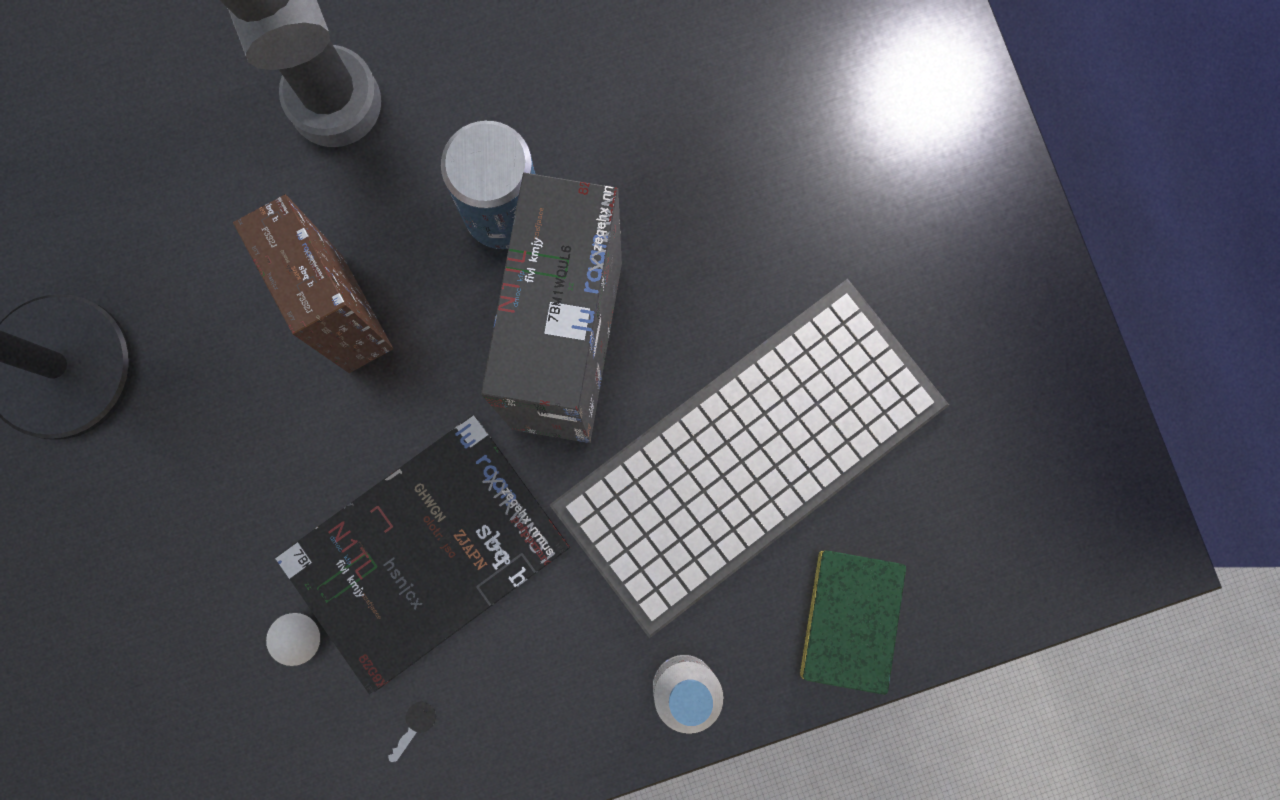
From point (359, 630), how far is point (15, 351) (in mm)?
325

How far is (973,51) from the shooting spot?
1.021 metres

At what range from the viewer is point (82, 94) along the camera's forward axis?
1013mm

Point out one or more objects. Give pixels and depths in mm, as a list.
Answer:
- keyboard (748, 457): 958 mm
- bottle (687, 694): 828 mm

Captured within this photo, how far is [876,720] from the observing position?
179.8 cm

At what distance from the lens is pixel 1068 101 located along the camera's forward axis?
44.42 inches

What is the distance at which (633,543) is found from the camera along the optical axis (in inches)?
37.34

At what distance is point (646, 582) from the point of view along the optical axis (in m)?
0.941

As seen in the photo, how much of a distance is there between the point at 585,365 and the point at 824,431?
0.258 metres

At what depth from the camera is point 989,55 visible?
1.021m

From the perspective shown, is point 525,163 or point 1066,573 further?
point 1066,573

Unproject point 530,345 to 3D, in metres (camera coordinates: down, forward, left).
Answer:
(-0.035, 0.782, 0.071)

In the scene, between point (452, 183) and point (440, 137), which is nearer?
point (452, 183)

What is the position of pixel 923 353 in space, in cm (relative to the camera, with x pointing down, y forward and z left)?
(-3.8, 98.5, -23.0)

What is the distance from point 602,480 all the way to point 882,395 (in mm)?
232

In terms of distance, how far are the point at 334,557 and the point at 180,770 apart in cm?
20.2

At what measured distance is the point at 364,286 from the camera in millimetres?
991

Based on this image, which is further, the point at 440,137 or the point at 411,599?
the point at 440,137
